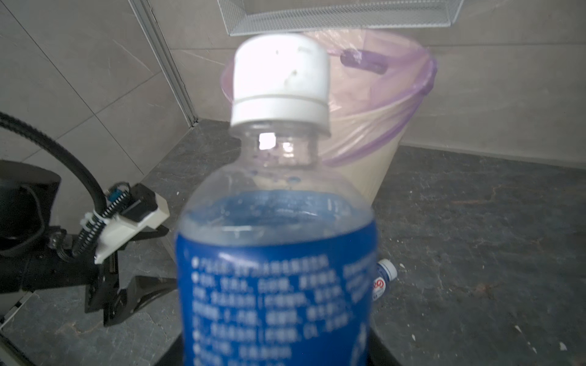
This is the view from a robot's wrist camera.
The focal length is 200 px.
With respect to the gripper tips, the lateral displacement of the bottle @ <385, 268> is 179 millimeters to the right.
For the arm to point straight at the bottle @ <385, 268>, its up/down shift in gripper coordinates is 186 millimeters down.
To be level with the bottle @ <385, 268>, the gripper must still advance 182 millimeters.
